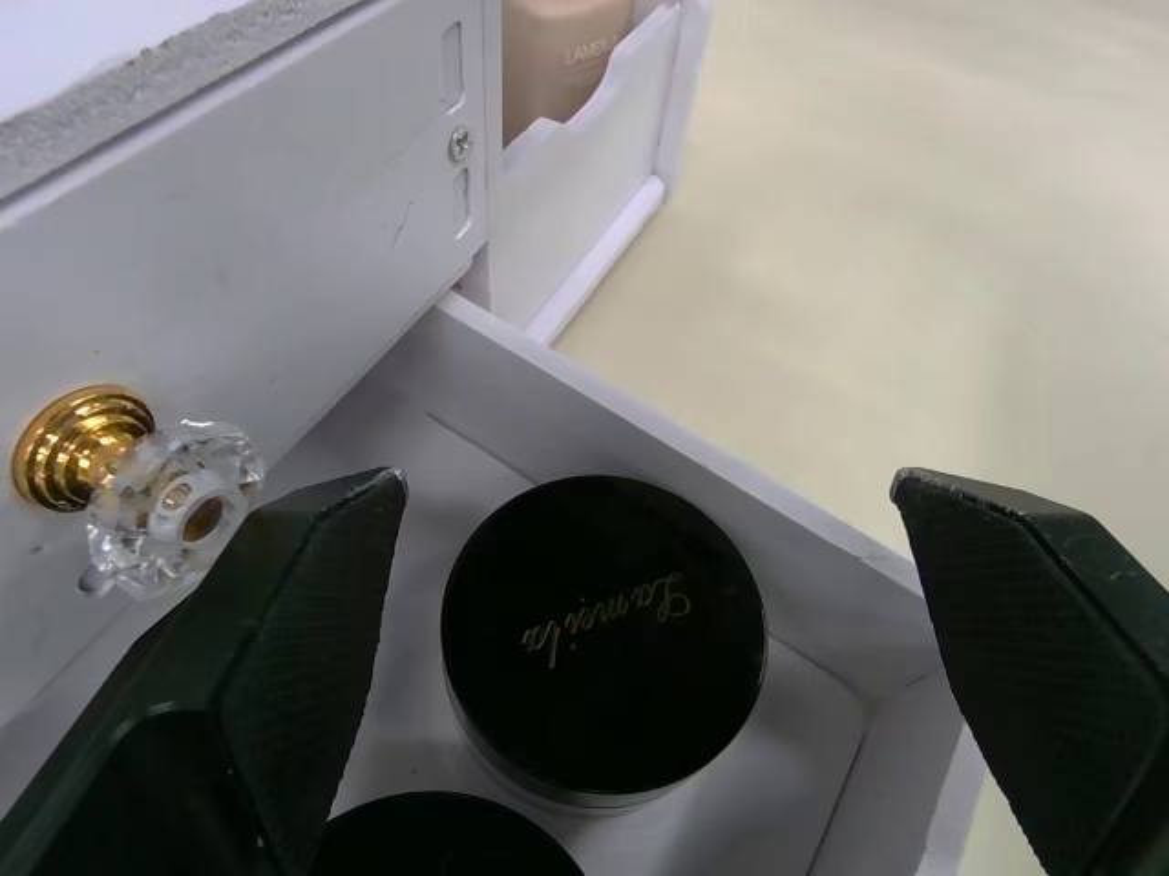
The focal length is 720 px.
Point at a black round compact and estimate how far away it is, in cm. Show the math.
Position in the image: (607, 628)
Edges: (442, 642), (766, 642)
Span in pixels = 766 − 442 = 324 px
Real span ≈ 4.9 cm
Depth = focal length × real span / span in pixels = 720 × 4.9 / 324 = 10.9 cm
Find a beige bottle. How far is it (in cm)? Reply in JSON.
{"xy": [558, 41], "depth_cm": 18.3}
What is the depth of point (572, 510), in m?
0.121
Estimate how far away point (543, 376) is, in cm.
13.2
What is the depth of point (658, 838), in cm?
12.3
